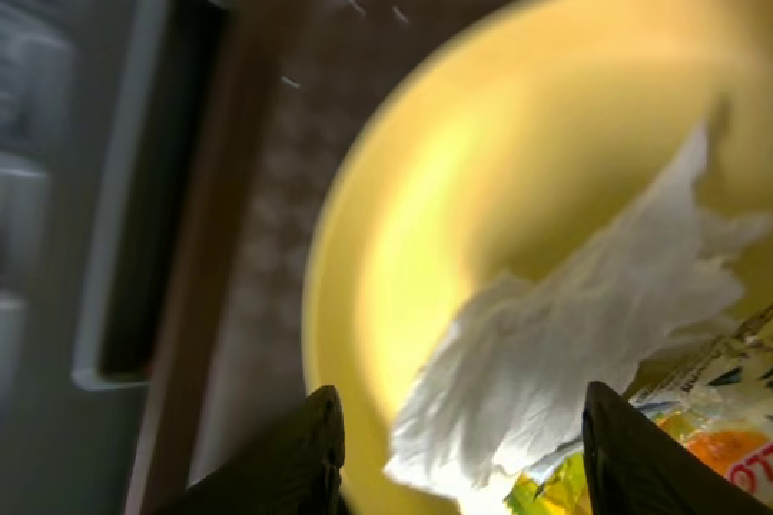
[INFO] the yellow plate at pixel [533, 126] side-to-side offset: 23 millimetres right.
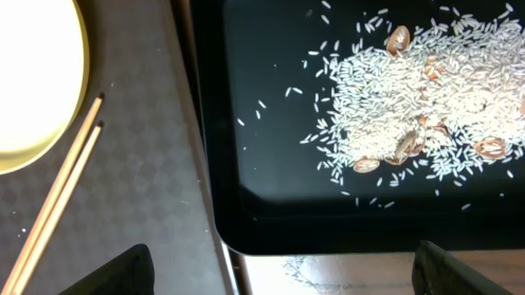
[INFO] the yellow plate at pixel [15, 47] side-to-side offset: 196 millimetres left.
